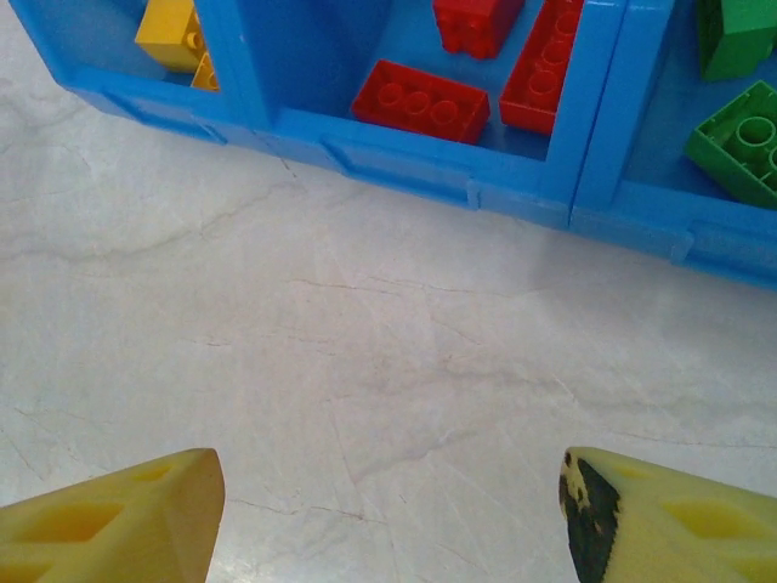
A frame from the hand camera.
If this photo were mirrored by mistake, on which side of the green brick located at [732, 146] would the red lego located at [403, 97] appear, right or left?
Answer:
right
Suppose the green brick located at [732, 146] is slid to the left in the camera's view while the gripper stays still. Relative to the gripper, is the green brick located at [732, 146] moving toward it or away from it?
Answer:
toward it
